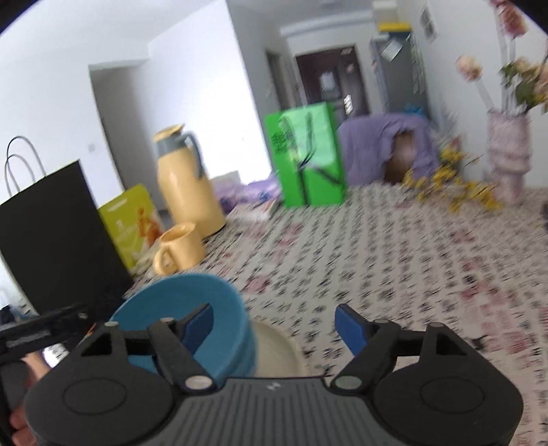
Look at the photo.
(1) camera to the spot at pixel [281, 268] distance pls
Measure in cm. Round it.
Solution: 48 cm
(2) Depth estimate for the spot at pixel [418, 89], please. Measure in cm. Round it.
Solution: 221 cm
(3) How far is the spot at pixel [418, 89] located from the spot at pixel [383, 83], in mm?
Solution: 439 mm
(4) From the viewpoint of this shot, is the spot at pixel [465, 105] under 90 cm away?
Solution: no
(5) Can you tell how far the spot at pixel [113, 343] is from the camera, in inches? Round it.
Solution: 3 in
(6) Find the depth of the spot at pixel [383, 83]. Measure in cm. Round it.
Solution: 238 cm
